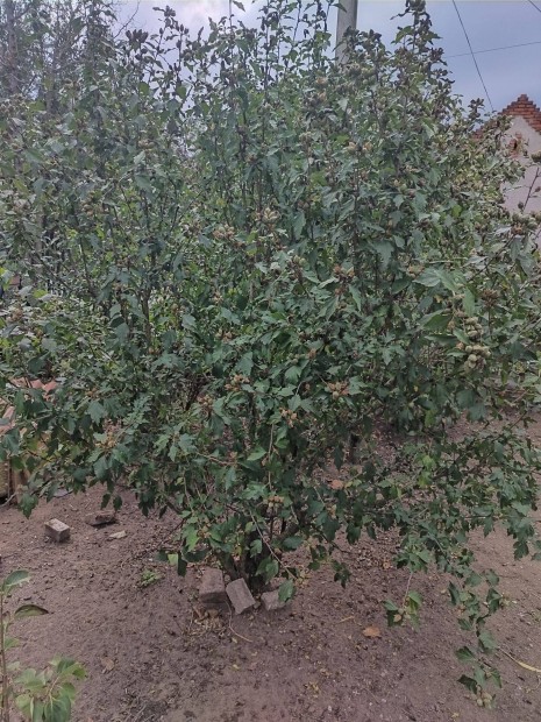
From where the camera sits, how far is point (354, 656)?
222 centimetres

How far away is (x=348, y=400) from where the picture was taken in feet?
4.88

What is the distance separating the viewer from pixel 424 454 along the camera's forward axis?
6.11ft

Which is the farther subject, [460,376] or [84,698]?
[84,698]

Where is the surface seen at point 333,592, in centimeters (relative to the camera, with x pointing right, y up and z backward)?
(31, -114, -262)

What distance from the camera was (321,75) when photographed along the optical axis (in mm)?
1985

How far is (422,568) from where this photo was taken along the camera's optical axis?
1795mm

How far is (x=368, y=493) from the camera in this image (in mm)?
1953

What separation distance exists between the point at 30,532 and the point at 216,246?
2.16 metres

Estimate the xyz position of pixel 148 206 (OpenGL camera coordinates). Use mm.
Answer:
(-435, 549, -1897)

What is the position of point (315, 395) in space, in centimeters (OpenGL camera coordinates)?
(13, -10, -157)

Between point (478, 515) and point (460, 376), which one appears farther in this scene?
point (478, 515)

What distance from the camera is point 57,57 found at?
5449 millimetres

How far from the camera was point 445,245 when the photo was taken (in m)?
2.05

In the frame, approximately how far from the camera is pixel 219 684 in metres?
2.06

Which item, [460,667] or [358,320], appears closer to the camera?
[358,320]

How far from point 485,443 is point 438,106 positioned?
1.22 m

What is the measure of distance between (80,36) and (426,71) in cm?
136

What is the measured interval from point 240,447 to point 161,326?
0.52 m

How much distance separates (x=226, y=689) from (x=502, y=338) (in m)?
1.65

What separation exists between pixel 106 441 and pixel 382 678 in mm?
1472
